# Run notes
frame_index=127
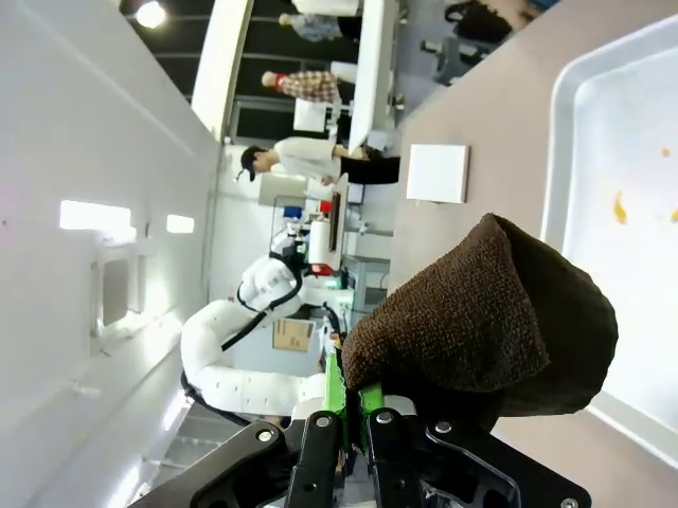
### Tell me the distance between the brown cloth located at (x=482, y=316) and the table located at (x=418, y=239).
0.83 meters.

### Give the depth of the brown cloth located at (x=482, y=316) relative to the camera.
0.11 meters.

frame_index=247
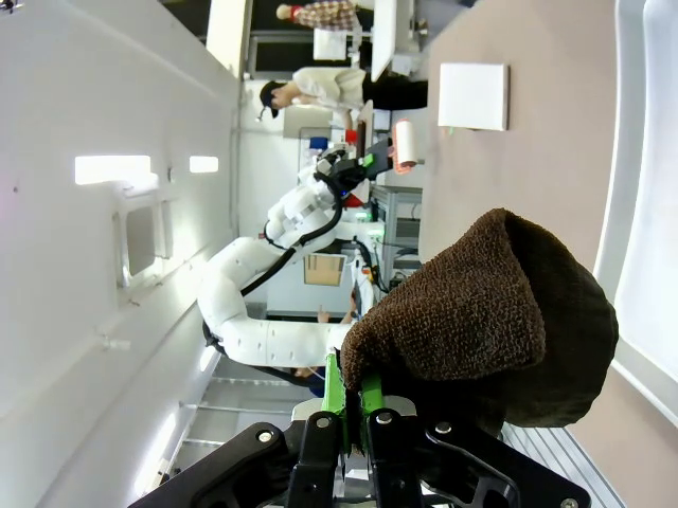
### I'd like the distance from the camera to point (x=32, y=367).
1.48 meters.

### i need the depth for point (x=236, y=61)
4.97 meters.

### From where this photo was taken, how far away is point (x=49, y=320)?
1.67 meters.

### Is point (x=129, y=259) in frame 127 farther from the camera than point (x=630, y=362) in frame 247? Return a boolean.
True

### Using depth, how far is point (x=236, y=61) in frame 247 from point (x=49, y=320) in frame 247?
4.61 meters.

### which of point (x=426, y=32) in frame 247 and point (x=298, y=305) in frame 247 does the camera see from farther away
Point (x=298, y=305) in frame 247.

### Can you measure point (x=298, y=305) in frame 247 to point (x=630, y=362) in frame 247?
5.64 meters.

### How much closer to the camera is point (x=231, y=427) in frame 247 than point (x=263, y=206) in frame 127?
2.35 meters.

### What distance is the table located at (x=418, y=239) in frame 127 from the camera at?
0.92 meters.

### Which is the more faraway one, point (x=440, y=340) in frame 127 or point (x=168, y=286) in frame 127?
Point (x=168, y=286) in frame 127.

